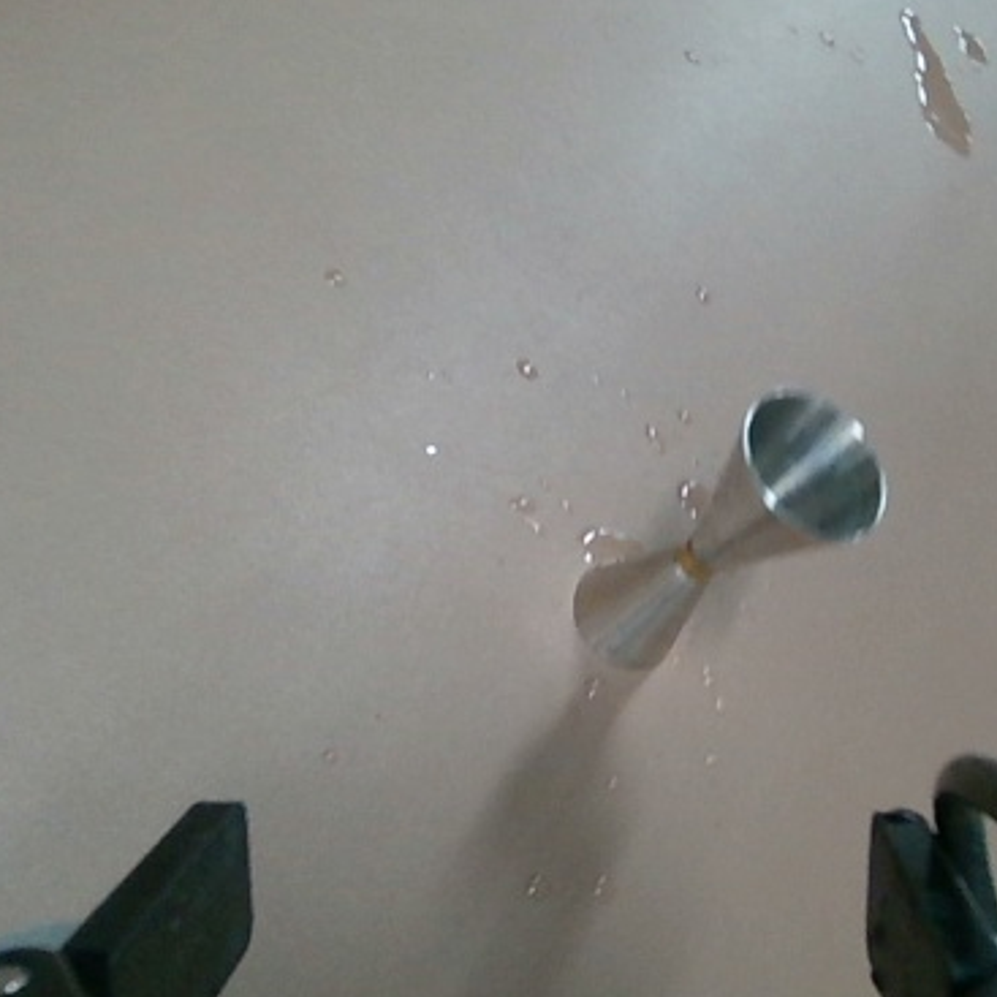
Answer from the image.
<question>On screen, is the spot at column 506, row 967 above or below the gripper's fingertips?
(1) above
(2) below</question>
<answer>(2)</answer>
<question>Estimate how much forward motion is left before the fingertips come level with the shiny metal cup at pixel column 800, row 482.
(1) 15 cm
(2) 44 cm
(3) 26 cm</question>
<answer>(1)</answer>
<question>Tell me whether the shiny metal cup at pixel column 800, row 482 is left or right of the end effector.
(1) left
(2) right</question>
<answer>(2)</answer>
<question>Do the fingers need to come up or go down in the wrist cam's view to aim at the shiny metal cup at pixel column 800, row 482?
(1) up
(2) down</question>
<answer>(1)</answer>
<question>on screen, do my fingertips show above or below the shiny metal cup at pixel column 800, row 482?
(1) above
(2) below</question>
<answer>(2)</answer>
